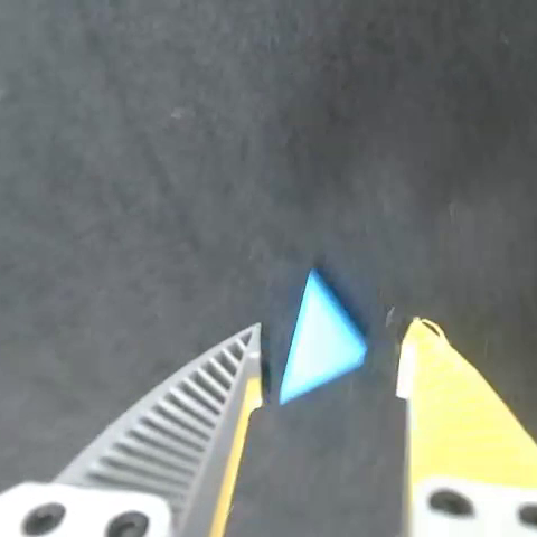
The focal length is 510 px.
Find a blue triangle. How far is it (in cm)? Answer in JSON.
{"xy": [329, 347], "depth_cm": 16.5}
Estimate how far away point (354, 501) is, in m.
0.201
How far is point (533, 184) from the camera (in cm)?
14.4
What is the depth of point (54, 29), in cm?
12.5
